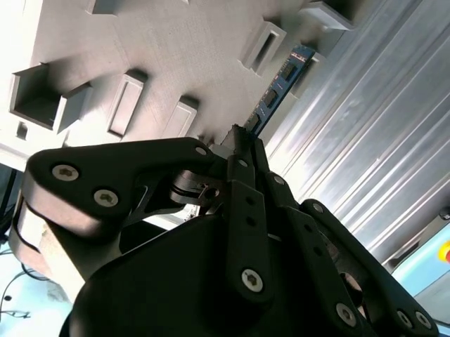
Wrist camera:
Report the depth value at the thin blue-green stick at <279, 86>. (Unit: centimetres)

About 15.6cm

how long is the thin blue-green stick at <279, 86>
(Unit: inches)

About 2.1in

